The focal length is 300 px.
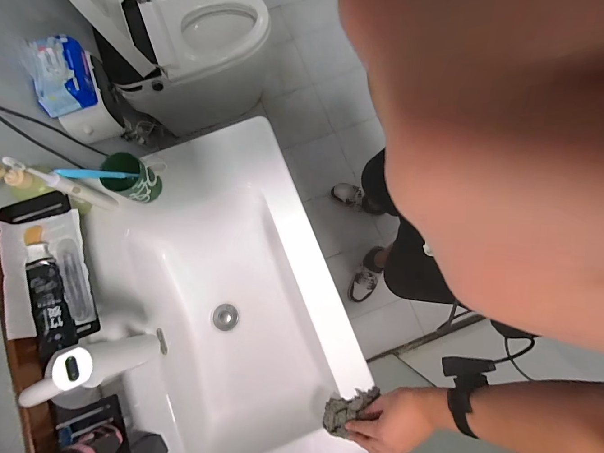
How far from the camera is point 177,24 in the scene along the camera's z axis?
47.39 inches

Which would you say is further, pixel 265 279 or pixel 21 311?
pixel 265 279

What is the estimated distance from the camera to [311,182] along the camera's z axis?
140.0 centimetres

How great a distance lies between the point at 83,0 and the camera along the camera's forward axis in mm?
795

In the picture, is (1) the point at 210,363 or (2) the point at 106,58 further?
(2) the point at 106,58

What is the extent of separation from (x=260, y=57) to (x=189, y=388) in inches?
61.42

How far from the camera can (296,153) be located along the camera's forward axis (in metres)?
1.40

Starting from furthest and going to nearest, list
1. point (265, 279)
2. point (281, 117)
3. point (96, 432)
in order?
point (281, 117) → point (265, 279) → point (96, 432)

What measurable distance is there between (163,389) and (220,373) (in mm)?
122

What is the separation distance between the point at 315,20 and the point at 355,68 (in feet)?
1.02

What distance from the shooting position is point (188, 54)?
4.077ft

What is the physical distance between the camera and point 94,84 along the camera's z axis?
76.2 cm

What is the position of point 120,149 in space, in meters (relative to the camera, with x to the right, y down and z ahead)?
(-0.661, -0.280, 1.078)

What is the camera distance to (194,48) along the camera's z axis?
1247 millimetres

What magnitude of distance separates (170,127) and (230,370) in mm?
1120

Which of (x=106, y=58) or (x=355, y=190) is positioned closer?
(x=106, y=58)

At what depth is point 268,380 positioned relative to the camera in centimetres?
69.4

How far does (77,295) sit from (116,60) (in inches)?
33.27

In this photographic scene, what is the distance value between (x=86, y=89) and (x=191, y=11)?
28.27 inches

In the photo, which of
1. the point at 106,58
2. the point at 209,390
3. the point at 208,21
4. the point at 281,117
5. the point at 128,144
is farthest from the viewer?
the point at 281,117

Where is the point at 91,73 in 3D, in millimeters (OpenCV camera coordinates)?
(-546, -397, 768)

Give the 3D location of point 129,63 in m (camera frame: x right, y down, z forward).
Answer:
(-0.579, -0.548, 0.994)

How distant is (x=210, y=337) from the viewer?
0.71 m
